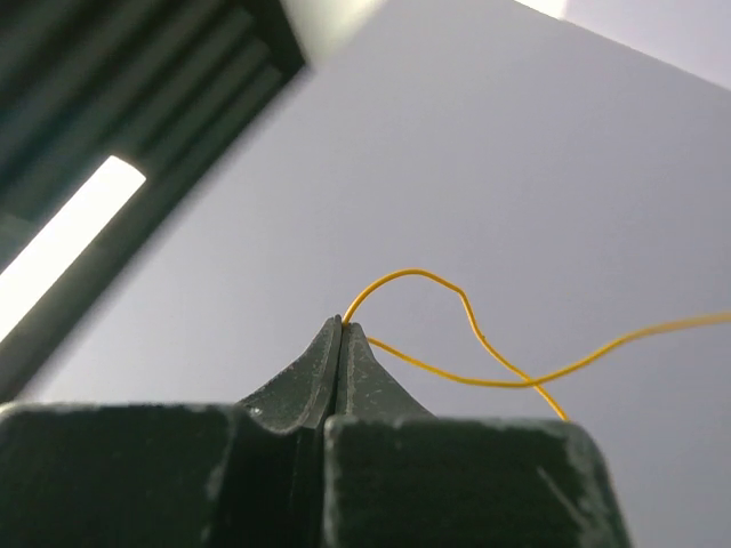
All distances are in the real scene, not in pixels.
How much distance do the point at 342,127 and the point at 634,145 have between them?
510 mm

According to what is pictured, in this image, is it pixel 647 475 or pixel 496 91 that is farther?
pixel 496 91

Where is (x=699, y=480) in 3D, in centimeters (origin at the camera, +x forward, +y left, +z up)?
(60.9, -46.2, -28.0)

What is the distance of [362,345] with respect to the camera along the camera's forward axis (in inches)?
4.61

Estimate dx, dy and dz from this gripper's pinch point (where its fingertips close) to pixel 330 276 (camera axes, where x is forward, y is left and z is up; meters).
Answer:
(0.610, 0.050, 0.018)

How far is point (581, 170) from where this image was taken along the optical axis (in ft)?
2.447

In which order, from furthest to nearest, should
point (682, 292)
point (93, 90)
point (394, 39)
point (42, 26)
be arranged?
point (93, 90) → point (42, 26) → point (394, 39) → point (682, 292)

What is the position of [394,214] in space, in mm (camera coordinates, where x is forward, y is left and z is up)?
(773, -53, 108)

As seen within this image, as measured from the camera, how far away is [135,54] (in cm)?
143.7

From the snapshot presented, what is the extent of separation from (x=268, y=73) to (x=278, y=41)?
0.131 m

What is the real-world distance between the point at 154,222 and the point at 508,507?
207.8 centimetres

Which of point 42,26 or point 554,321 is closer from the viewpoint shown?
point 554,321

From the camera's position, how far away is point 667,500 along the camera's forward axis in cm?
61.1

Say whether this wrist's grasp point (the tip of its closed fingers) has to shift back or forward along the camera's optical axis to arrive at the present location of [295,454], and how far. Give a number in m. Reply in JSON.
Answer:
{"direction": "back", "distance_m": 0.103}

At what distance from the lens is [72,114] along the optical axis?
1.393 m

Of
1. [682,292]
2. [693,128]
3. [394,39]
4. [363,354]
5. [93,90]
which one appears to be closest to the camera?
[363,354]

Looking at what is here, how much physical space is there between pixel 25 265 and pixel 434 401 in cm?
154.9

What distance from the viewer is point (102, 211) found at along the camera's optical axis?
1.628m

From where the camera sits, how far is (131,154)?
162.5 centimetres

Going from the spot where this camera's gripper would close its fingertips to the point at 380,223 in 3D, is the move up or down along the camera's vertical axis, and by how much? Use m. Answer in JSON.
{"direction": "up", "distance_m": 0.110}

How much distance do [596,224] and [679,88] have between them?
0.968 feet

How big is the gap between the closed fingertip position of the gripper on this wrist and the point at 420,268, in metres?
0.599

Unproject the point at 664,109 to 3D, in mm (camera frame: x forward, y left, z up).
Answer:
(755, -513, 287)

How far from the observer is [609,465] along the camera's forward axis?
635mm

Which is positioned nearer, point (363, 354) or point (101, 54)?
point (363, 354)

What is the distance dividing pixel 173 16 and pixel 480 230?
1.342 m

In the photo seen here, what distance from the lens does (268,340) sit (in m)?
0.744
